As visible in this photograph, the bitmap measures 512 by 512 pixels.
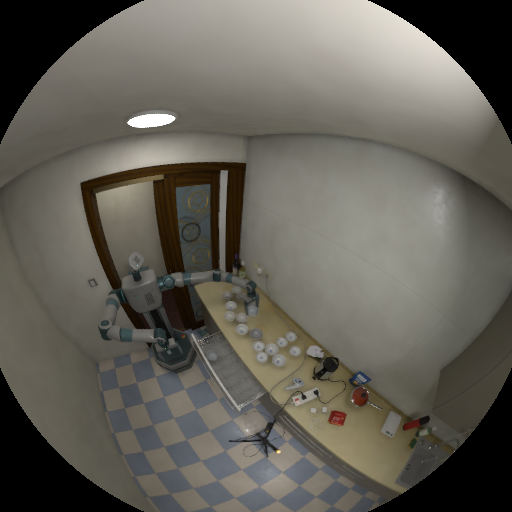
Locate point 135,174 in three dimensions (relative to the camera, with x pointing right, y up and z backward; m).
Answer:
(-0.911, 0.616, -0.939)

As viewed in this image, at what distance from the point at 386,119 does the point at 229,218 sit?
155.9 cm

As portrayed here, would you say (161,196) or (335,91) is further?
(161,196)

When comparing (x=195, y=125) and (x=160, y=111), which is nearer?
(x=160, y=111)

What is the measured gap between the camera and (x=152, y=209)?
2051mm

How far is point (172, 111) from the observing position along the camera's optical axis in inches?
19.99

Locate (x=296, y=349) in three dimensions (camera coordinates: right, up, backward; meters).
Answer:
(0.346, -0.799, -1.258)

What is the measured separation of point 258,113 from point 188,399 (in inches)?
102.38

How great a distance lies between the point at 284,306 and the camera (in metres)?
1.575

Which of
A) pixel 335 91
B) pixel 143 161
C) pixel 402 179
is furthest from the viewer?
pixel 143 161

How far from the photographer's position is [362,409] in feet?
2.377

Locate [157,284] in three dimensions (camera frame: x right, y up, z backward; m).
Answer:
(-0.759, -0.220, -1.132)

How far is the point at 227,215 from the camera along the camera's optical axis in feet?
5.437

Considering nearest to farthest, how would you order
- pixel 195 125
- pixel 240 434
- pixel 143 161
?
pixel 195 125 → pixel 143 161 → pixel 240 434

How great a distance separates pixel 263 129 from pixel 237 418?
2744 mm

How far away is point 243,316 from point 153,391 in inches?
62.06

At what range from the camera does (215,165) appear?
4.300 ft

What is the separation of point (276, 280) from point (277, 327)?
448 millimetres

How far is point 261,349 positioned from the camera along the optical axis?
124.4 cm

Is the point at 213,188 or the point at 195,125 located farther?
the point at 213,188

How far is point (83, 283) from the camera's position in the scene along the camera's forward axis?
3.167 feet

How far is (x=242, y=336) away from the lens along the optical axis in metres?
1.348

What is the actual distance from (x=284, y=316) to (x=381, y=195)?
1344 millimetres
